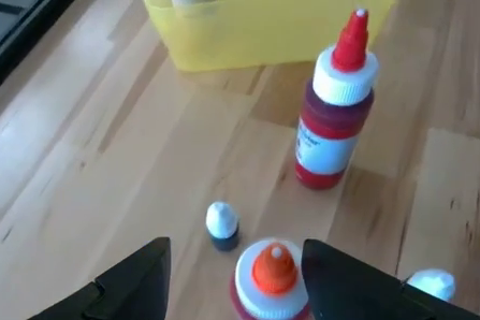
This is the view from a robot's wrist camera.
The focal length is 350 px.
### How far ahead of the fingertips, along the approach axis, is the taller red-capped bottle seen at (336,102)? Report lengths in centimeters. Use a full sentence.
The fingertips would come level with the taller red-capped bottle seen at (336,102) after a forward move of 7.8 centimeters.

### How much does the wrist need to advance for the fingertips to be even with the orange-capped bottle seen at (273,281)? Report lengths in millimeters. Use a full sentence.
Looking down the gripper's axis, the fingertips are behind the orange-capped bottle seen at (273,281) by 6 millimeters.

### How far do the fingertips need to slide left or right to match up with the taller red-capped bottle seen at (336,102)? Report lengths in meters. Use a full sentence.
The left-right offset of the taller red-capped bottle seen at (336,102) with respect to the end effector is 0.051 meters to the right.

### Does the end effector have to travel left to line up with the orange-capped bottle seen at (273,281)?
No.

